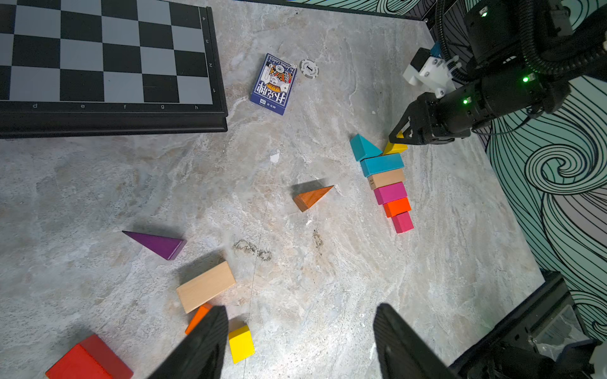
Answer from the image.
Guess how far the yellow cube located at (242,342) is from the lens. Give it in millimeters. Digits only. 245
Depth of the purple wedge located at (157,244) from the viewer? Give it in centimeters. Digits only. 23.9
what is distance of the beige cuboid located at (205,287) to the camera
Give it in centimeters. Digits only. 24.3
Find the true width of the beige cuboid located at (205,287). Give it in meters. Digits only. 0.029
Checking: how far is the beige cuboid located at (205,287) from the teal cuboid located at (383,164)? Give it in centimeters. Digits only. 34.4
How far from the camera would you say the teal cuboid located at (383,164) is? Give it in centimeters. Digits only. 40.0
